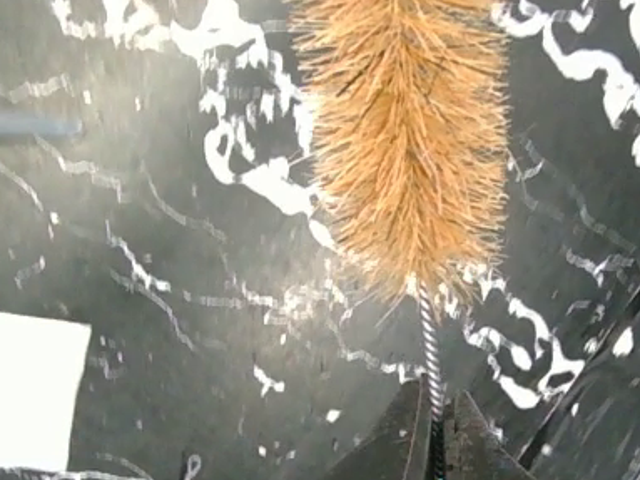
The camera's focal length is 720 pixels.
Query: What's the z-distance of point column 595, row 271 from the camera?
Result: The camera is 0.361 metres from point column 595, row 271.
Query: distance from camera to point column 299, row 368?
Result: Roughly 0.324 metres from the viewpoint.
Query: Depth to point column 545, row 467, please.
Result: Roughly 0.360 metres.
Query: Depth reading at point column 518, row 122?
Result: That's 0.345 metres.
Query: As seen in the photo, which lies farther from the camera: point column 129, row 398 or point column 594, row 129?
Result: Point column 594, row 129, it's more distant.
Query: How far from the camera would you say point column 303, row 286 is?
Result: The camera is 0.323 metres from point column 303, row 286.
